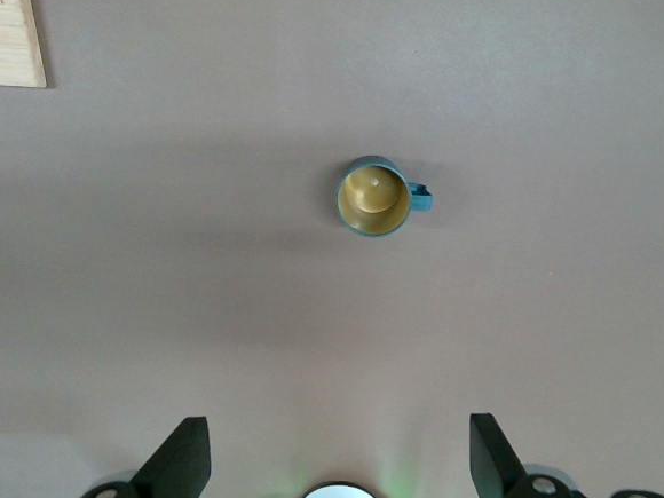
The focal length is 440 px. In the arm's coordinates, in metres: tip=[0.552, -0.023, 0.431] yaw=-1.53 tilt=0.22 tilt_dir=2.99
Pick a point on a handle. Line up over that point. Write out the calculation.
Handle: at (420, 196)
Spot straight below the gripper: (370, 198)
Error right in the picture ≈ 0.060 m
Error up in the picture ≈ 0.013 m
Picture right, in the arm's axes = (cos(yaw), sin(yaw)) = (cos(-1.53), sin(-1.53)) = (0.041, -0.999)
Picture up, in the arm's axes = (-sin(yaw), cos(yaw)) = (0.999, 0.041)
Move = error right × picture right + error up × picture up = 0.060 × (0.041, -0.999) + 0.013 × (0.999, 0.041) = (0.015, -0.059) m
Target = tip + move = (0.552, -0.023) + (0.015, -0.059) = (0.567, -0.082) m
Length of the move = √(0.015² + (-0.059)²) = 0.061 m
Lined up before the move (within 0.02 m)? 0.061 ≥ 0.02, so no
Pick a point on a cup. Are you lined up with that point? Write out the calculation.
Cup: at (374, 196)
Spot straight below the gripper: (370, 198)
Error right in the picture ≈ 0.005 m
Error up in the picture ≈ 0.003 m
Picture right, in the arm's axes = (cos(yaw), sin(yaw)) = (cos(-1.53), sin(-1.53)) = (0.041, -0.999)
Picture up, in the arm's axes = (-sin(yaw), cos(yaw)) = (0.999, 0.041)
Move = error right × picture right + error up × picture up = 0.005 × (0.041, -0.999) + 0.003 × (0.999, 0.041) = (0.003, -0.005) m
Target = tip + move = (0.552, -0.023) + (0.003, -0.005) = (0.555, -0.028) m
Length of the move = √(0.003² + (-0.005)²) = 0.006 m
Lined up (within 0.02 m)? 0.006 < 0.02, so yes
